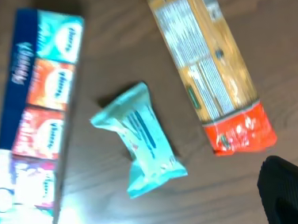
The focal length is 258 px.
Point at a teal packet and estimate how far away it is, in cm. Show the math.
Location: (138, 138)
Endpoints: (115, 97), (157, 187)
Size in the image = √((157 - 115)² + (187 - 97)²) = 99 px
Actual size ≈ 12.1 cm
Distance = focal length × actual size / size in the image = 258 × 12.1 / 99 = 31.5 cm
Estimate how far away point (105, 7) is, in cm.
34.3
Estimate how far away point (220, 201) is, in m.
0.36
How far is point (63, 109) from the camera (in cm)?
28.0
